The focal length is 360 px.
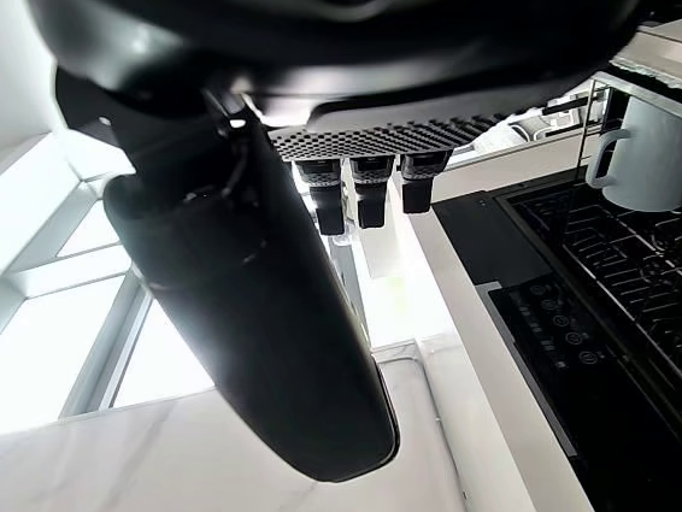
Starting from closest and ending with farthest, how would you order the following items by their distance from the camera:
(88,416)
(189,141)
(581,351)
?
(189,141)
(581,351)
(88,416)

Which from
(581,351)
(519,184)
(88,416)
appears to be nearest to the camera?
(581,351)

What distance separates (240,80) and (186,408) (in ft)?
3.215

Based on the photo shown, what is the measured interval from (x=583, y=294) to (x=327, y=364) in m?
0.449

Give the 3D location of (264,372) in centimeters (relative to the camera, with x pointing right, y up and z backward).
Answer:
(-1.3, -2.0, -6.3)

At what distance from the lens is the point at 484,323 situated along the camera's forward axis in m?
0.405

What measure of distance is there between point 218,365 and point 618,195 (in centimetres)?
50.9

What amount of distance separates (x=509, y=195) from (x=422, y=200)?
0.479 m

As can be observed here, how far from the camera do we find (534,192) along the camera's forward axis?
1.907 ft

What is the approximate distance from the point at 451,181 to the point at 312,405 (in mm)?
647

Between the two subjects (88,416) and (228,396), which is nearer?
(228,396)

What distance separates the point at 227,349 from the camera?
0.060 metres

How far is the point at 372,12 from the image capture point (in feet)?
0.135

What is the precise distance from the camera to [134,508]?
0.703 metres

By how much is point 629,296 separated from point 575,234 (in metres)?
0.117

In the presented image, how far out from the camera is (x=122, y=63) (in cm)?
4.4

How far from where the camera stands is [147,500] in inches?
28.01

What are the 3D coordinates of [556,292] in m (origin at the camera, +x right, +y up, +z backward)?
(0.251, -0.043, -0.427)

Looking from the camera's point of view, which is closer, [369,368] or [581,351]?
[369,368]

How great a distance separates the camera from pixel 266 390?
2.53 inches

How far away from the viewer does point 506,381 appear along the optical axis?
0.350 meters

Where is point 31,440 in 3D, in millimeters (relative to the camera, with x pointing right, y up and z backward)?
(-787, -470, -894)

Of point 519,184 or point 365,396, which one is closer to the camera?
point 365,396
